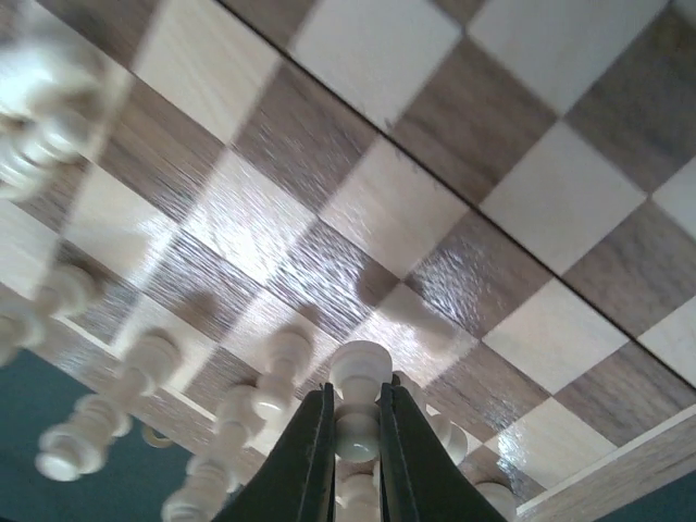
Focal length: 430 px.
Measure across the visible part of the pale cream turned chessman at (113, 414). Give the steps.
Real span ≈ 1.5 cm
Opposite edges: (93, 394), (129, 430)
Apparent span = √((129 − 93)² + (430 − 394)²) = 51 px
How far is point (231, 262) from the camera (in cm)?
13.0
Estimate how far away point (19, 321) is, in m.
0.117
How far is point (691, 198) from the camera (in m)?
0.103
